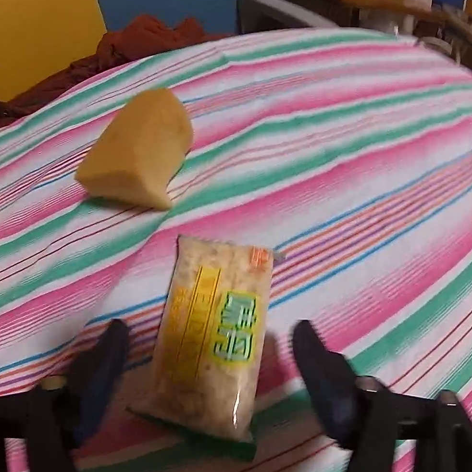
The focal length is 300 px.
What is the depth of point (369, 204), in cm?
18.0
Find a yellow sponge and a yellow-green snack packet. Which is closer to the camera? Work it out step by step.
Yellow sponge: pixel (137, 159), depth ≈ 15.8 cm
Yellow-green snack packet: pixel (211, 341), depth ≈ 12.6 cm
Compare the depths: 12.6 < 15.8
Answer: yellow-green snack packet
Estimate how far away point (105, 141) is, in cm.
17.6
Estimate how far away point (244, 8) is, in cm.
62.7
